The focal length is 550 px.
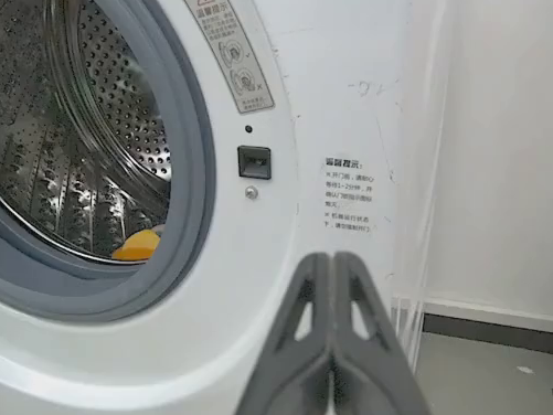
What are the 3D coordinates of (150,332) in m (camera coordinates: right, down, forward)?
(-0.107, 0.107, 0.466)

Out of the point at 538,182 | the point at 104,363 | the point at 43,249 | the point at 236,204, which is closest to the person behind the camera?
the point at 236,204

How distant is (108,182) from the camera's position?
747mm

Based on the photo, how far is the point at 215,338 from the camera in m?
0.441

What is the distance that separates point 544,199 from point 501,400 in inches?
12.64

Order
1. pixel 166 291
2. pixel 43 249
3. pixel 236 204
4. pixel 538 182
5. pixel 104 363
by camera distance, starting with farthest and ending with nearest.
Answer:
pixel 538 182 > pixel 43 249 > pixel 104 363 > pixel 166 291 > pixel 236 204

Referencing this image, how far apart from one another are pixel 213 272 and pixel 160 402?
13.8 cm

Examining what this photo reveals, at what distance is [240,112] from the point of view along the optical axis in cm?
35.7

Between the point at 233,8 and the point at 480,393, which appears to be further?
the point at 480,393

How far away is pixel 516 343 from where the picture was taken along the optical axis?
36.02 inches

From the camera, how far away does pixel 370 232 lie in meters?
0.334

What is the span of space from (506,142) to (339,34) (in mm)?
574

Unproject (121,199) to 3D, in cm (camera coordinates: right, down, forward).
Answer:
(-20.6, -1.0, 74.7)

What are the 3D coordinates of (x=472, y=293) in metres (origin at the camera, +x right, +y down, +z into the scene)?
(0.339, 0.148, 0.905)

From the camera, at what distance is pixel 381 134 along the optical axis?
12.12 inches

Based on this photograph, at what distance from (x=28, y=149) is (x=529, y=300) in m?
0.773

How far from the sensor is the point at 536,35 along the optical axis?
713 mm

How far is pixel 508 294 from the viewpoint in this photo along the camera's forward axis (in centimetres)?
88.1

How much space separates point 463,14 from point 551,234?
358 mm

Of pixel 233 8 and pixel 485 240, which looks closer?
pixel 233 8

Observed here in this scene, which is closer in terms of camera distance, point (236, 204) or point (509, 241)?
point (236, 204)

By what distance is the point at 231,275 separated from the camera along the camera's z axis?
41.1 cm

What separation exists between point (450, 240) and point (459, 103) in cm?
22.8
